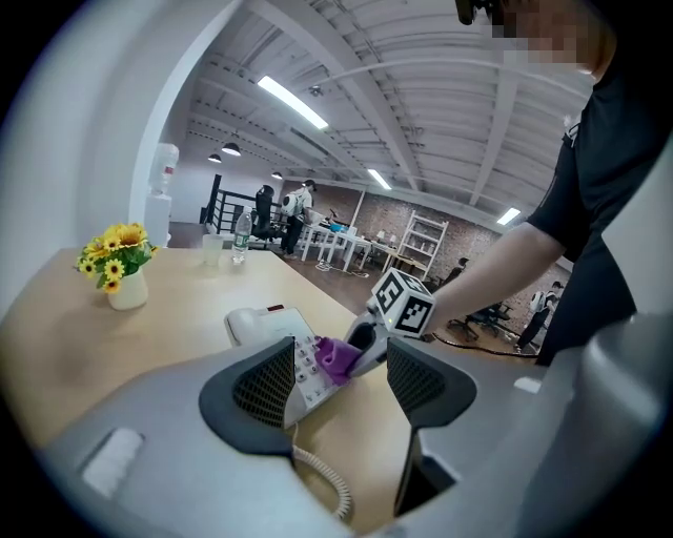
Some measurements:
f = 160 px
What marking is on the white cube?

Black-and-white square marker patterns

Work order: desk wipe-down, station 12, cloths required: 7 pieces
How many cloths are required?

The work order requires 7 pieces.

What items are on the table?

Potted yellow flowers, a clear cup, a water bottle, a desk phone and a purple cloth

The spot at pixel (359, 208) and the phone at (276, 333): distance? Tell me briefly.

Approximately 17.9 ft.

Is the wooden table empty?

No, it has things on it.

